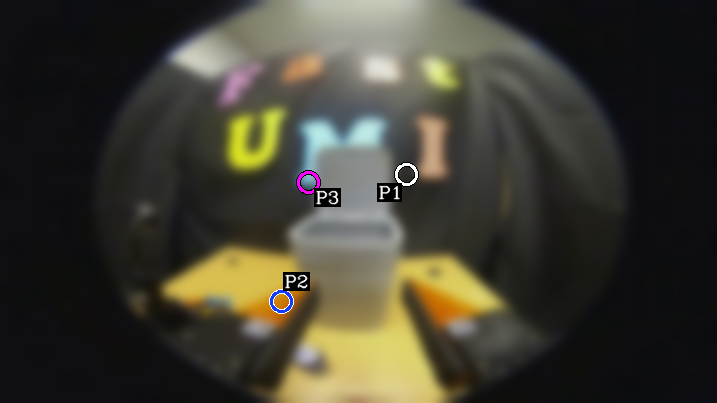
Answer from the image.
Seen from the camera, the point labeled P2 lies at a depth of 99 mm.
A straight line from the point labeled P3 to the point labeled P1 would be 385 mm long.
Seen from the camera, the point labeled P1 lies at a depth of 680 mm.
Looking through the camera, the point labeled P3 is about 659 mm away.
